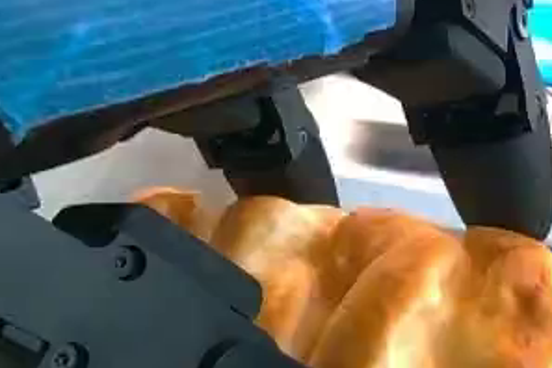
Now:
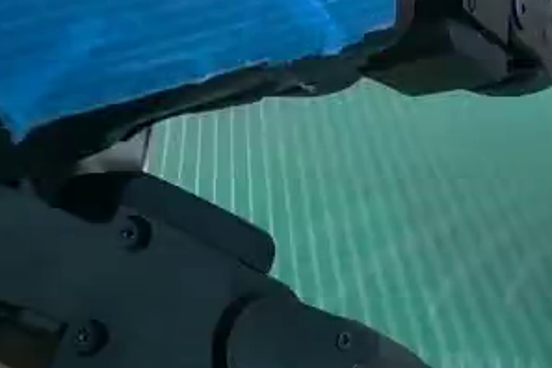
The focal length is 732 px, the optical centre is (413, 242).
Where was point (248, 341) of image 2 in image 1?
on the gripper
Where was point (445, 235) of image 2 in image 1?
out of view
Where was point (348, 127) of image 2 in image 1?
out of view
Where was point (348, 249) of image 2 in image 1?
out of view
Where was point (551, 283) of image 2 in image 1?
out of view
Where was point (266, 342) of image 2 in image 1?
on the gripper
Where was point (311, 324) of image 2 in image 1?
on the gripper
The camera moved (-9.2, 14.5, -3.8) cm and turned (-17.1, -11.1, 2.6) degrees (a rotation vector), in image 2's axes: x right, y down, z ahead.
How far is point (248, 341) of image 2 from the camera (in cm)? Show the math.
Same point in image 1: it moves with the camera, so can't triangulate
Estimated depth ≈ 9.4 cm
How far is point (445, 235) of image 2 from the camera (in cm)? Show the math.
Same point in image 1: out of view, so can't triangulate
Estimated depth ≈ 36.1 cm
